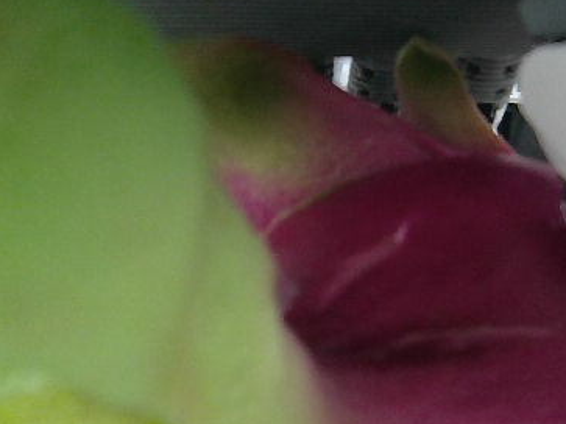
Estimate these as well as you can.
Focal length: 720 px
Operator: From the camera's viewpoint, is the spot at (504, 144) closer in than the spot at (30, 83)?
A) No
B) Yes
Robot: A
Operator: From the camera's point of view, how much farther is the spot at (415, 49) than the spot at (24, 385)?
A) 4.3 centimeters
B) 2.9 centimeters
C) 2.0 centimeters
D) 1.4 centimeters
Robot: A
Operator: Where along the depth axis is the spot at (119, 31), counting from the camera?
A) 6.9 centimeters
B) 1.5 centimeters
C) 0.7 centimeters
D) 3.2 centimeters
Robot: A
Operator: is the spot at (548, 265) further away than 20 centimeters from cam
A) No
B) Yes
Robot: A
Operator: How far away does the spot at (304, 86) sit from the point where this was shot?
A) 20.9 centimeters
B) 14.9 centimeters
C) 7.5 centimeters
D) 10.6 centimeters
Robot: D
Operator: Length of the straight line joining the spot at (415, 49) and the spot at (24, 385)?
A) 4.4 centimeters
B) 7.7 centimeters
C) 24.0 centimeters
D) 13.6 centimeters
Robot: B
